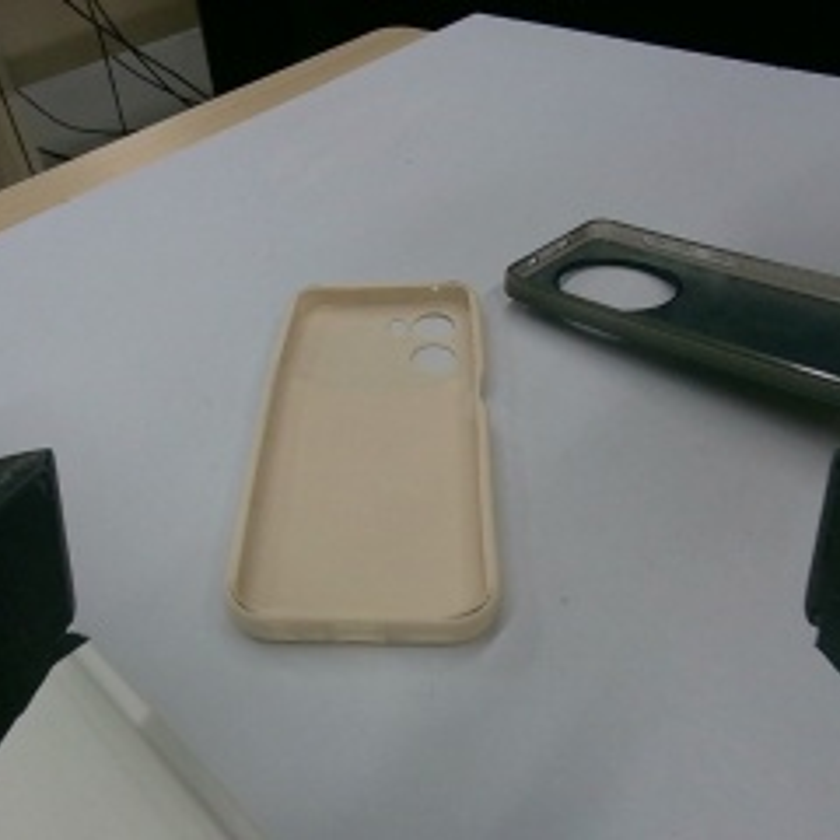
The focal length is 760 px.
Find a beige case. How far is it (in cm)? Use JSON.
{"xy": [365, 554], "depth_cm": 24.2}
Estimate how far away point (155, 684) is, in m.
0.213
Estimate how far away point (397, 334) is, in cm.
32.5
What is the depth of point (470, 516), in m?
0.251
